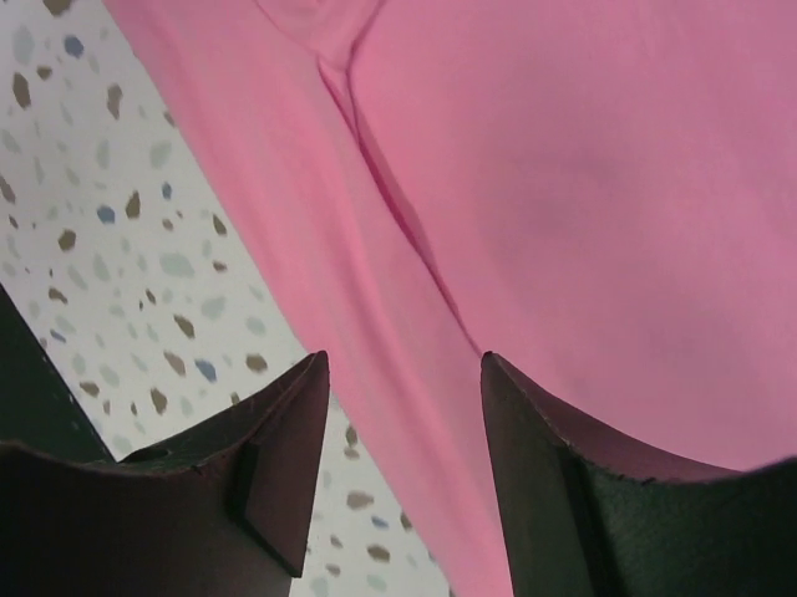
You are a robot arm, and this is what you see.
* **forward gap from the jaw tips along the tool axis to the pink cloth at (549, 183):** 10cm.
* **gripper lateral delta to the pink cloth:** Right 6cm.
